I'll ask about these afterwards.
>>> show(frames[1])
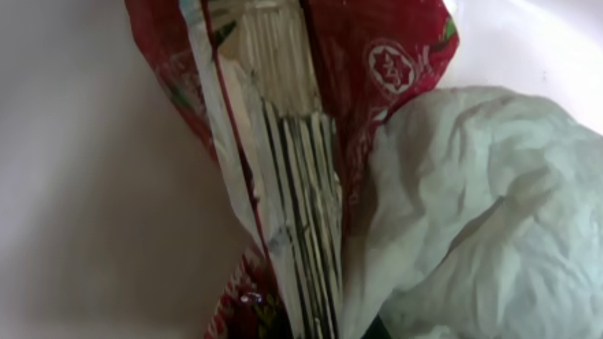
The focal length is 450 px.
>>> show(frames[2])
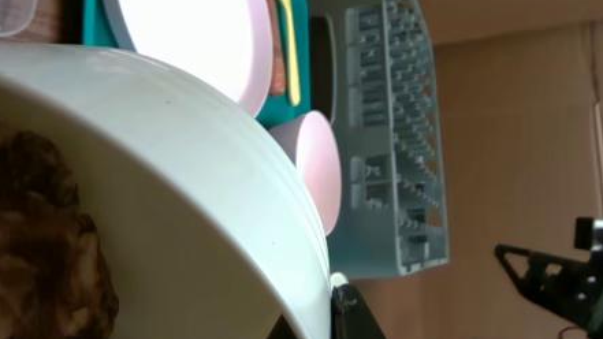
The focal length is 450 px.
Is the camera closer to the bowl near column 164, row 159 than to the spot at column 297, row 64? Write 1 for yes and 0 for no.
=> 1
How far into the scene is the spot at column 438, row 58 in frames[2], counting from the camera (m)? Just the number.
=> 1.167
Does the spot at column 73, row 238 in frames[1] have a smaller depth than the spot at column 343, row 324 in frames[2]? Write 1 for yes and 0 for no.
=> 0
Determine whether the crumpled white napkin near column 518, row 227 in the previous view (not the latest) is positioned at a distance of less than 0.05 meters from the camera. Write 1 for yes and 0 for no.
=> 0
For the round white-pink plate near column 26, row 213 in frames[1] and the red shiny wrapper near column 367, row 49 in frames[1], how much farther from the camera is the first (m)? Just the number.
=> 0.021
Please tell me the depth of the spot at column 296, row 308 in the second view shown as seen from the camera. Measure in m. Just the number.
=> 0.068
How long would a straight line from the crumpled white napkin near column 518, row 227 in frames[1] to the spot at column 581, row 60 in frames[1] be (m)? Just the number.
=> 0.043
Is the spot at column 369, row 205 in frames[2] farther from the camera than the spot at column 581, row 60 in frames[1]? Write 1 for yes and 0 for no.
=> 1
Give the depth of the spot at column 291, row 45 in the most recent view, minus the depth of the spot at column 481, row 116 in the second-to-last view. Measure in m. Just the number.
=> 0.383
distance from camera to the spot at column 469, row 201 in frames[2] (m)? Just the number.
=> 1.119
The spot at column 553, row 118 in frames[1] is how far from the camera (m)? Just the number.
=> 0.093
